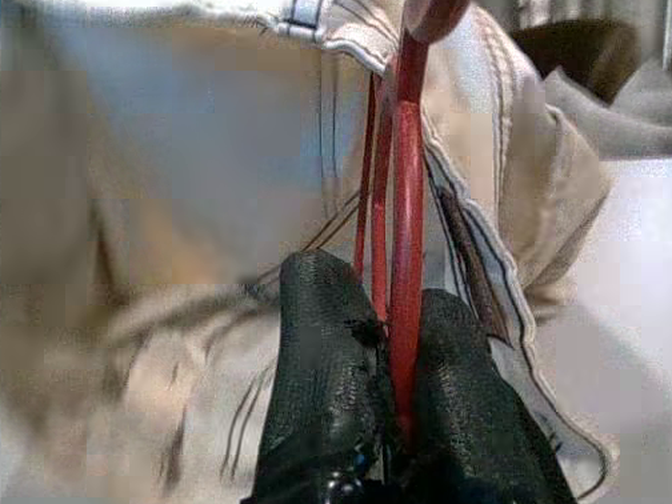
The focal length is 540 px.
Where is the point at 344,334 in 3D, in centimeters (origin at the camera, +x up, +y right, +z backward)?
(-1.1, 0.1, -7.1)

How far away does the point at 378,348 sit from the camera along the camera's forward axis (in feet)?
0.232

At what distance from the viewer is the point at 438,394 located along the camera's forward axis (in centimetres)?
6.5

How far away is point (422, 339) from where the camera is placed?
2.92 inches

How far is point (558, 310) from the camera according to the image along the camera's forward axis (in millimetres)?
334

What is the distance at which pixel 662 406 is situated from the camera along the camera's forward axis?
265 mm

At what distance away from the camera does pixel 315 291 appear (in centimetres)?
8.1

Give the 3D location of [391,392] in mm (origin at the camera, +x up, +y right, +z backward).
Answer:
(-18, 7, -67)

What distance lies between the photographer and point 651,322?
12.54 inches

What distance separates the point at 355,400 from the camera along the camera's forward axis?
0.062 meters

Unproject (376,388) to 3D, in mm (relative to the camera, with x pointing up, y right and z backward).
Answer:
(-16, 5, -65)

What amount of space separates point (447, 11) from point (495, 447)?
0.051 m

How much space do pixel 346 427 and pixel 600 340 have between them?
297 mm

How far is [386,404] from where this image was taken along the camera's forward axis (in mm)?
64
